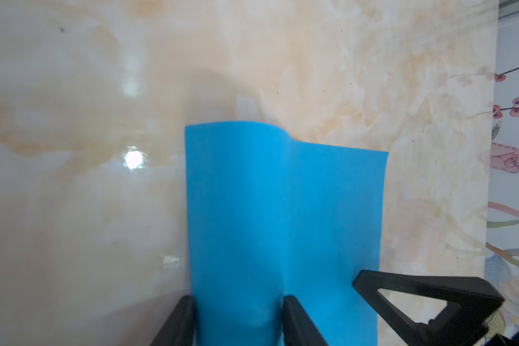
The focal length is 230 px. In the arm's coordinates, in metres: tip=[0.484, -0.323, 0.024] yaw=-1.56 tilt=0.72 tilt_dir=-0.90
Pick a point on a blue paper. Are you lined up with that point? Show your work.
Blue paper: at (322, 228)
Spot straight below the gripper: (240, 309)
Offset right in the picture ≈ 0.069 m
Offset up in the picture ≈ 0.018 m
Picture right, in the arm's axes = (cos(yaw), sin(yaw)) = (cos(-1.56), sin(-1.56)) = (0.011, -1.000)
Picture up, in the arm's axes = (-sin(yaw), cos(yaw)) = (1.000, 0.011)
Move = offset right × picture right + offset up × picture up = 0.069 × (0.011, -1.000) + 0.018 × (1.000, 0.011) = (0.019, -0.069) m
Goal = tip + move = (0.484, -0.323) + (0.019, -0.069) = (0.503, -0.392) m
Distance to move = √(0.019² + (-0.069)²) = 0.072 m
Lined up (within 0.02 m)? 0.072 ≥ 0.02, so no
